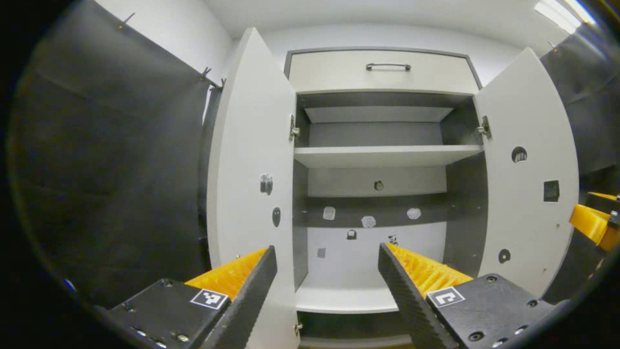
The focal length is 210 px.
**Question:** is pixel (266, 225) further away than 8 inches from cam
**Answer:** Yep.

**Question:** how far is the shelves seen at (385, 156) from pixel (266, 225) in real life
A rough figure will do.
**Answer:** ~34 centimeters

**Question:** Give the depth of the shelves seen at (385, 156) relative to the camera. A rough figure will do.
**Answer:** Somewhere near 48 centimeters.

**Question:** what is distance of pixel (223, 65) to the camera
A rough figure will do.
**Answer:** Depth: 160 centimeters.

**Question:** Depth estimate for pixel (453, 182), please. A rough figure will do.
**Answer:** 54 centimeters, roughly.

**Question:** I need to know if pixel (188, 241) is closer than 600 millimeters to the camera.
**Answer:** Nope.

